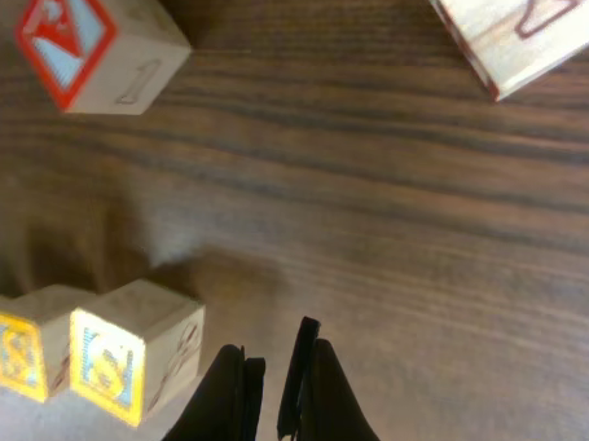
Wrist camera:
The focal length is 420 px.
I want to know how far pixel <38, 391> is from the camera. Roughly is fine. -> about 0.15 m
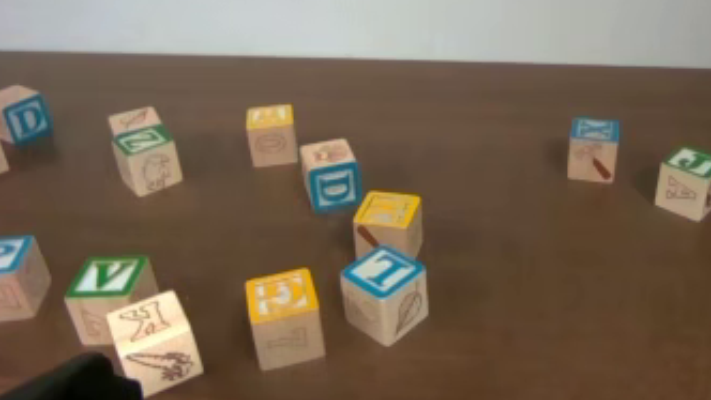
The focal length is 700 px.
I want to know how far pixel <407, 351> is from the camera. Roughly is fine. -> about 0.34 m
